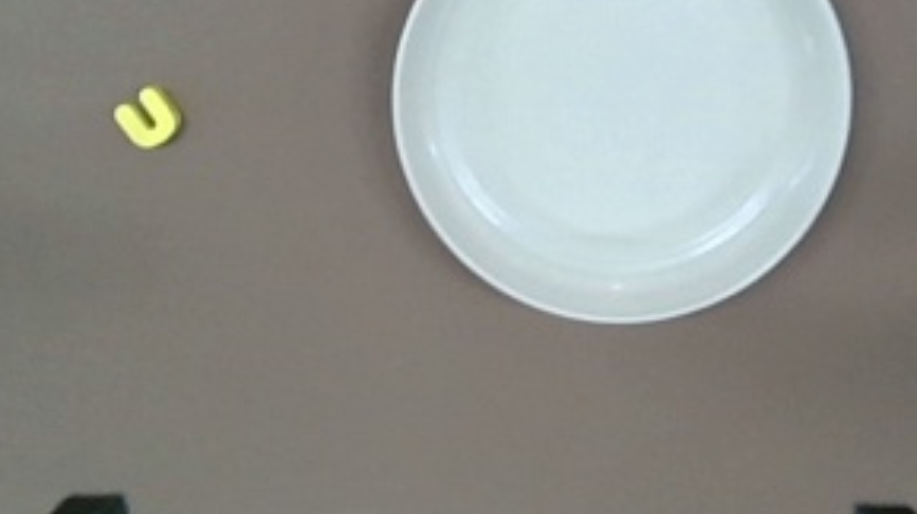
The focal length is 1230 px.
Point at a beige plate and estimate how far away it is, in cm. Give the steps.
Pixel: (623, 99)
Edge pixels: (391, 98), (851, 98)
Apparent size = 851 - 391 = 460 px
Physical size: about 19.9 cm
Depth = focal length * physical size / apparent size = 1230 * 19.9 / 460 = 53.2 cm
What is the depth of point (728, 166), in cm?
55.6
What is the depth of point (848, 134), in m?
0.557
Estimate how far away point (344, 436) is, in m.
0.592
